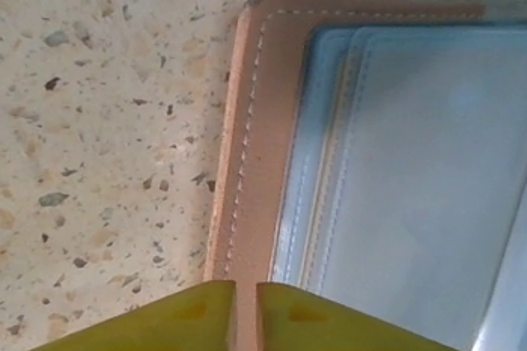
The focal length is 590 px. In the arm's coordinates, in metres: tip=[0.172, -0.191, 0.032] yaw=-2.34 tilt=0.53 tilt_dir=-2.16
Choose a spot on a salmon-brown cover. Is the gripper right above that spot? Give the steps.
Salmon-brown cover: at (253, 145)
Where the gripper would land: (185, 238)
Offset right in the picture ≈ 0.012 m
Offset up in the picture ≈ 0.020 m
Picture right, in the arm's axes = (cos(yaw), sin(yaw)) = (cos(-2.34), sin(-2.34)) = (-0.696, -0.718)
Picture up, in the arm's axes = (-sin(yaw), cos(yaw)) = (0.718, -0.696)
Move = offset right × picture right + offset up × picture up = 0.012 × (-0.696, -0.718) + 0.020 × (0.718, -0.696) = (0.006, -0.023) m
Target = tip + move = (0.172, -0.191) + (0.006, -0.023) = (0.178, -0.214) m
Distance to move = √(0.006² + (-0.023)²) = 0.024 m
Lined up (within 0.02 m)? 0.024 ≥ 0.02, so no
